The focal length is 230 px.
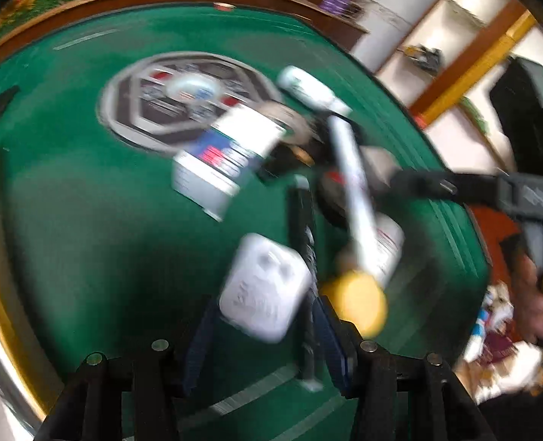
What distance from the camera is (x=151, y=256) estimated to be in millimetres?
128

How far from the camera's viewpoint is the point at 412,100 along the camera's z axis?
1040 millimetres

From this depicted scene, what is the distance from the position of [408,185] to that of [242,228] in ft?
0.40

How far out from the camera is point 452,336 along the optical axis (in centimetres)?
19.7

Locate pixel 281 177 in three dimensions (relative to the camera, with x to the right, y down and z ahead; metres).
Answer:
(0.009, -0.035, 0.188)

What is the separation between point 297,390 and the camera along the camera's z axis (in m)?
0.12

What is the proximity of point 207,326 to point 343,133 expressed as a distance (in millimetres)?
185

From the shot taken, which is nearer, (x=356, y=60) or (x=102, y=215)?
(x=102, y=215)

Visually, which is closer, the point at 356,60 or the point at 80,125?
the point at 80,125

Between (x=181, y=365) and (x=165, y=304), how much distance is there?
0.222ft

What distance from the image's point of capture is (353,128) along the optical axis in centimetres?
21.4

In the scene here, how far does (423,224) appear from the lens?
0.25 meters

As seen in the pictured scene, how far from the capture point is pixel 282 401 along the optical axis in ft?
0.38

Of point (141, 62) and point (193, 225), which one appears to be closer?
point (193, 225)

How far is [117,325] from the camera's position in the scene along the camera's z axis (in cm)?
10.3

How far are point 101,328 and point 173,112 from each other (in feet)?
0.59

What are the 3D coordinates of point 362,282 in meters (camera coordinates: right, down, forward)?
(0.060, 0.039, 0.140)

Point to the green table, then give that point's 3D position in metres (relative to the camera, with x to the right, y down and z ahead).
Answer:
(78, 243), at (-0.124, 0.012, 0.111)

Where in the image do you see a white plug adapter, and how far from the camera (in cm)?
[264,304], 11.3 cm
